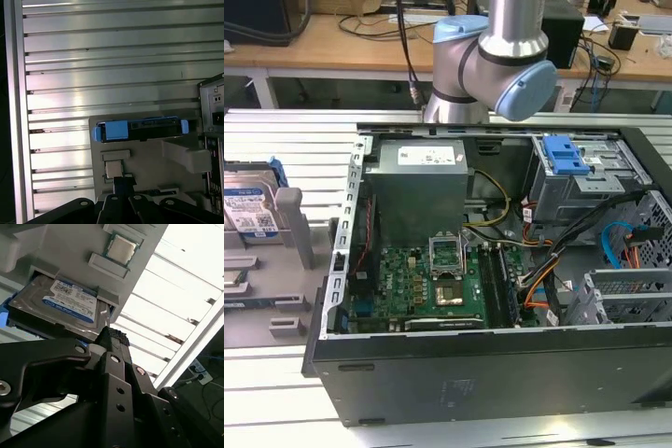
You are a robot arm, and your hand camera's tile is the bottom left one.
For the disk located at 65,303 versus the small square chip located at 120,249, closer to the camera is the disk.
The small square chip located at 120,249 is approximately 3.3 cm in width.
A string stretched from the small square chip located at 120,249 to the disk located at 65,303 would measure 11.4 cm.
